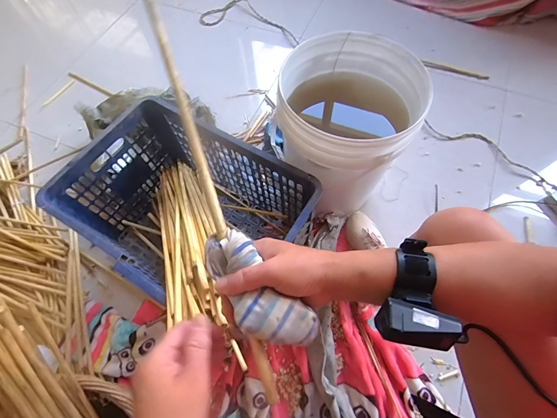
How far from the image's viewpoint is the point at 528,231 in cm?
83.1

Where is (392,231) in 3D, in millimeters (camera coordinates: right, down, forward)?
(329, 63, 832)

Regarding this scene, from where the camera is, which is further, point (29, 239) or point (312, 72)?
point (29, 239)

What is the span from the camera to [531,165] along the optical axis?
132.7 cm

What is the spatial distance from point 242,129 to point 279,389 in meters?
0.79

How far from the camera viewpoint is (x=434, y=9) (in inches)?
47.81

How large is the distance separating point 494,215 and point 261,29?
114.4cm

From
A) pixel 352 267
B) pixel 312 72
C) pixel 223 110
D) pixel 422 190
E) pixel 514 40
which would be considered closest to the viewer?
pixel 352 267

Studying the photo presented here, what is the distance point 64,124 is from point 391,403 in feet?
4.40

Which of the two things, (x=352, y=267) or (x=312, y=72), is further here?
(x=312, y=72)

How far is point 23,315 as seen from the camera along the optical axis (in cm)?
77.7

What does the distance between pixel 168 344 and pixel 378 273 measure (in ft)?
0.67

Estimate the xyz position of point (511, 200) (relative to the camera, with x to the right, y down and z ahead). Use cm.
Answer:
(71.2, -2.6, 87.4)

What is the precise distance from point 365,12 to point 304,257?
152.0 cm

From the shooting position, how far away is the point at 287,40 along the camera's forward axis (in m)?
1.22

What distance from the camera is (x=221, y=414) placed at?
0.66 meters

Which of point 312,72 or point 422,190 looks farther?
point 422,190

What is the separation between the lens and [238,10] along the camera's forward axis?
1276mm

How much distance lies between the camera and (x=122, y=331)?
0.72 m

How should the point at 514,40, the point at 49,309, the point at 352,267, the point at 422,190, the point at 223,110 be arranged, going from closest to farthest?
1. the point at 352,267
2. the point at 49,309
3. the point at 422,190
4. the point at 223,110
5. the point at 514,40

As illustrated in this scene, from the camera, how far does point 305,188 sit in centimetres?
60.7

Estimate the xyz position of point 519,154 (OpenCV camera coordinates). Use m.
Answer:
(1.088, -0.244, 1.286)

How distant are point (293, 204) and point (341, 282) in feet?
1.48
